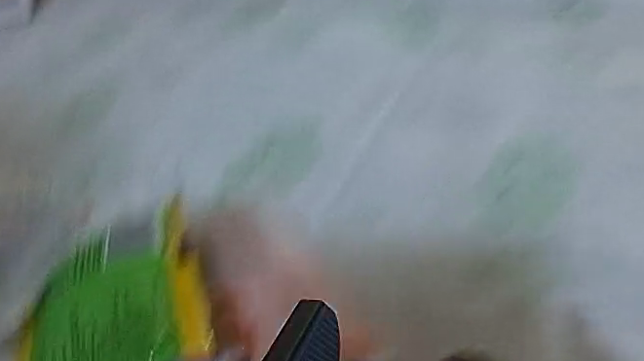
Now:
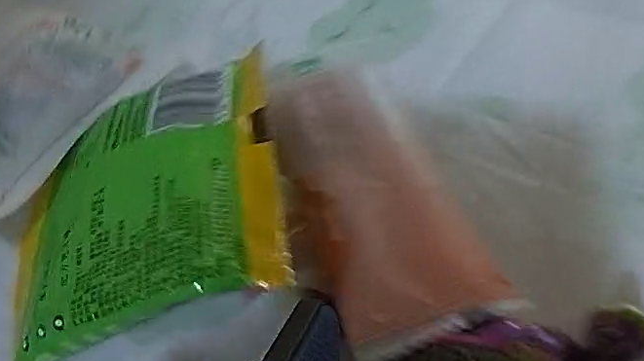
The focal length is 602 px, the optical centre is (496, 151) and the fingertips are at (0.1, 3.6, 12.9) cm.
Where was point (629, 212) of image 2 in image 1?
[480, 280]
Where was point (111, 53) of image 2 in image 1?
[69, 204]
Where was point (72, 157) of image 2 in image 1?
[49, 289]
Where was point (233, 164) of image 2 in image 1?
[169, 280]
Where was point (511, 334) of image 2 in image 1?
out of view
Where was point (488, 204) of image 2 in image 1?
[366, 289]
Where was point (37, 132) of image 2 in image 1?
[20, 271]
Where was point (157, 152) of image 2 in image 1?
[113, 277]
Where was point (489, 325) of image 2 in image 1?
out of view
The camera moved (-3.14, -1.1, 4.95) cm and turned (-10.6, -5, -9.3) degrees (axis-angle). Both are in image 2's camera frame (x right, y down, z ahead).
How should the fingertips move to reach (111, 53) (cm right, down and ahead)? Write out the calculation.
Match in image 1: (69, 204)
Lens distortion: too large to triangulate
Depth by eye ≈ 17.3 cm
Right of the camera ≈ -13.1 cm
Down from the camera ≈ -3.4 cm
From the fingertips = (right, down, depth) - fingertips = (-13.1, -3.4, 17.3) - (0.1, 3.6, 12.9) = (-13.2, -7.0, 4.4) cm
Between the fingers? no
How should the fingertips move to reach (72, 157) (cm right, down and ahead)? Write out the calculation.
Match in image 1: (49, 289)
Lens distortion: too large to triangulate
Depth by eye ≈ 14.4 cm
Right of the camera ≈ -12.4 cm
Down from the camera ≈ 0.2 cm
From the fingertips = (right, down, depth) - fingertips = (-12.4, 0.2, 14.4) - (0.1, 3.6, 12.9) = (-12.5, -3.4, 1.5) cm
Between the fingers? no
